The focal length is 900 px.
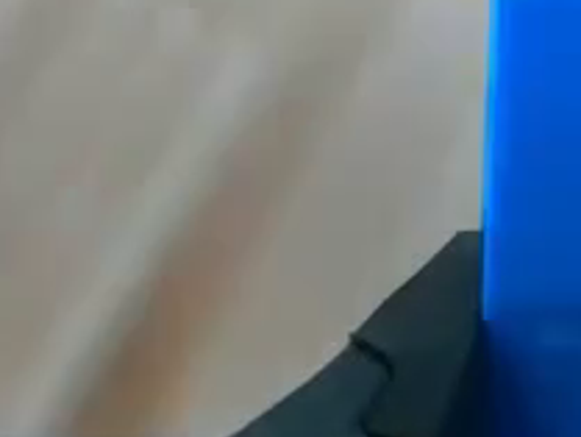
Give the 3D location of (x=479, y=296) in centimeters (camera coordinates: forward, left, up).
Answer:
(8.4, -1.8, -0.7)

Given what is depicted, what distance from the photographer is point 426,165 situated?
149 mm

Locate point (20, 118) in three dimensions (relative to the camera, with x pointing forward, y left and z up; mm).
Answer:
(145, 39, 15)

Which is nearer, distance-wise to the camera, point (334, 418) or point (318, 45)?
point (334, 418)

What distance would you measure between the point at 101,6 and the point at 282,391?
65 millimetres

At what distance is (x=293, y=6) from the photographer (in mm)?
145

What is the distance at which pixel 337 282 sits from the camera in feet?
0.489

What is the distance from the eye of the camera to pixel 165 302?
14.8cm

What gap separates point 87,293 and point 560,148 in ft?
0.293

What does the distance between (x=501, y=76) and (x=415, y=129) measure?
0.071 m

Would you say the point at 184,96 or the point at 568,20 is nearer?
the point at 568,20

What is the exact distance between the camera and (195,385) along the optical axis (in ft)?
0.488

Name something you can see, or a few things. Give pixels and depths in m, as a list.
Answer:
- pale wood-grain table [29, 26]: 0.144 m

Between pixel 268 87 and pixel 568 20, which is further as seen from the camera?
pixel 268 87

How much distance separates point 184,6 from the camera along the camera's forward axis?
0.145 meters

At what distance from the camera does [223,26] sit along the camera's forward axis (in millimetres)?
145

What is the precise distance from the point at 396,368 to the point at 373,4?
8.8 cm

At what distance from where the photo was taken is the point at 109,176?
14.6cm
